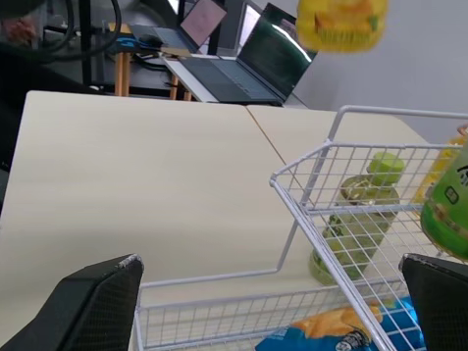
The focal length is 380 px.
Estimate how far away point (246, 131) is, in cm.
69.1
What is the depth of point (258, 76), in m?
1.264
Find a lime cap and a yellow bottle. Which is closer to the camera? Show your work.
Lime cap: pixel (386, 168), depth ≈ 35.3 cm
Yellow bottle: pixel (336, 23), depth ≈ 19.7 cm
Compare the depths: 19.7 < 35.3
Closer to the camera: yellow bottle
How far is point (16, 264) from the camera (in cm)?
37.2
